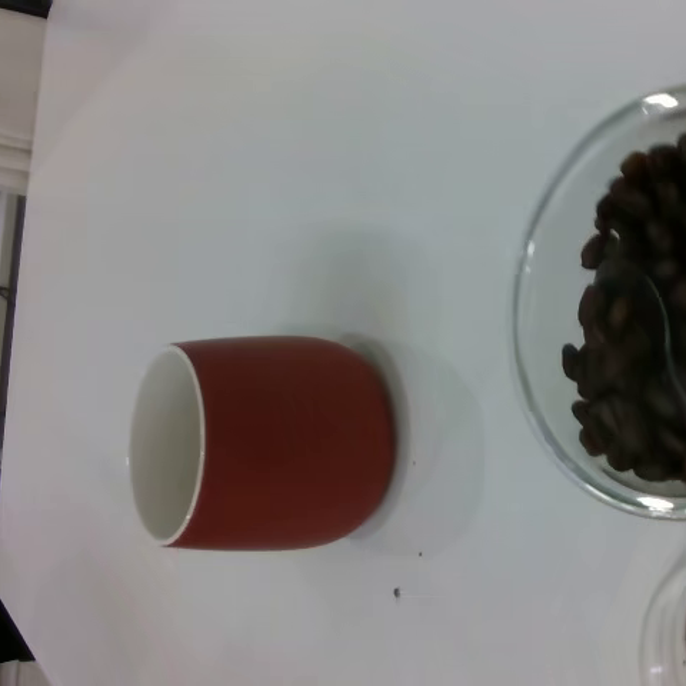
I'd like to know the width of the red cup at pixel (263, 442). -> around 0.111 m
